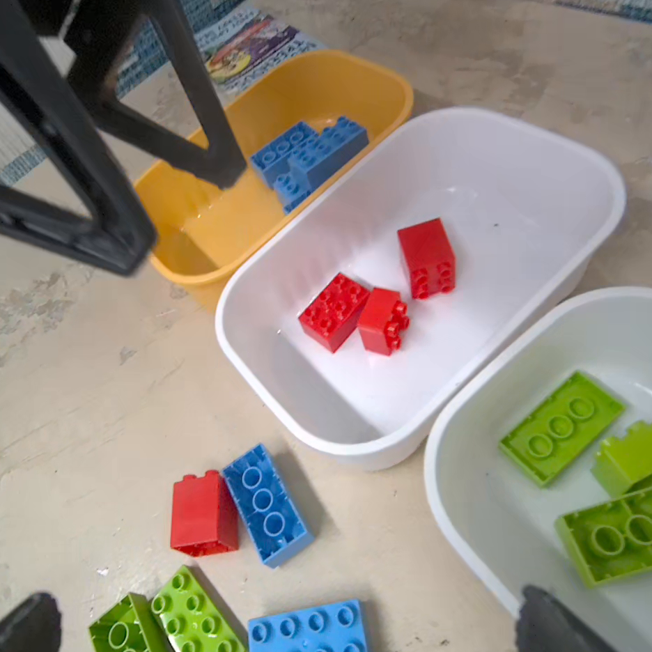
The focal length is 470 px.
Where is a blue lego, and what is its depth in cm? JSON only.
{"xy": [265, 506], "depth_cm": 29.6}
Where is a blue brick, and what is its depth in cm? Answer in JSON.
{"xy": [307, 646], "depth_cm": 24.8}
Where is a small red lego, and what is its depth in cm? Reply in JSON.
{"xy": [428, 253], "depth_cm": 32.7}
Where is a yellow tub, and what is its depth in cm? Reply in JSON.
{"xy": [214, 225], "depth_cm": 45.6}
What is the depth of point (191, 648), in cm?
27.2
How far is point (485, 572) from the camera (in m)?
0.199
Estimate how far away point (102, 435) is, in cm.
38.0
